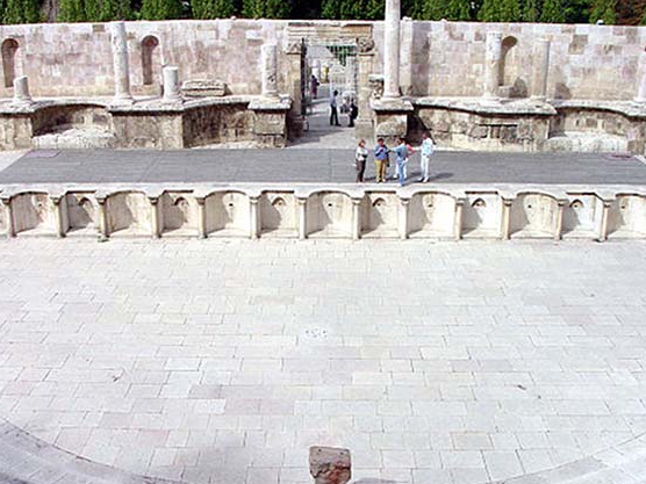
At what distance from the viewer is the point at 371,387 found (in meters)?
10.0

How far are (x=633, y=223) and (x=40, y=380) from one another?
1101 centimetres

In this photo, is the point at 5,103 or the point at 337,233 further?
the point at 5,103

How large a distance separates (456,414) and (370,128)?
47.9 feet

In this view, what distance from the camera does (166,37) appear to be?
24106 millimetres

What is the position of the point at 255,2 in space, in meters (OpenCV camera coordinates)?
(-3.21, -11.30, 39.94)

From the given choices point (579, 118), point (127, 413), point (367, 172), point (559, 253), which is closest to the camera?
point (127, 413)

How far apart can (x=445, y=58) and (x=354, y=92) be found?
4776 mm

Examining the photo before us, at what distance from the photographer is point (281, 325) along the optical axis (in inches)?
460

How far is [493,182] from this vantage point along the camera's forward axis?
1850 cm

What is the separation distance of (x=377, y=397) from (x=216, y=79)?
1631 centimetres

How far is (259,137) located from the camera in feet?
72.8

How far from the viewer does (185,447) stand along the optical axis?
8.75m

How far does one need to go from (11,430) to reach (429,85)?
17362mm

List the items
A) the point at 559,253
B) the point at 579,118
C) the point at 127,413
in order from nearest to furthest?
the point at 127,413, the point at 559,253, the point at 579,118

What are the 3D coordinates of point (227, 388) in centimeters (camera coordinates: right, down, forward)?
(-114, 174, 996)

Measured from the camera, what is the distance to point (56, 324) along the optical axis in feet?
38.4

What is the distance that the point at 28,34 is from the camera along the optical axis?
2430cm

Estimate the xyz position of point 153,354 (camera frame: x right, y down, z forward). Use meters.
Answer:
(-2.18, 1.45, 10.80)

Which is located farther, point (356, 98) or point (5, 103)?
point (356, 98)

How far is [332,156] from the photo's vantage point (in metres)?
21.0

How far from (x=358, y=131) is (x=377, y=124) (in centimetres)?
123
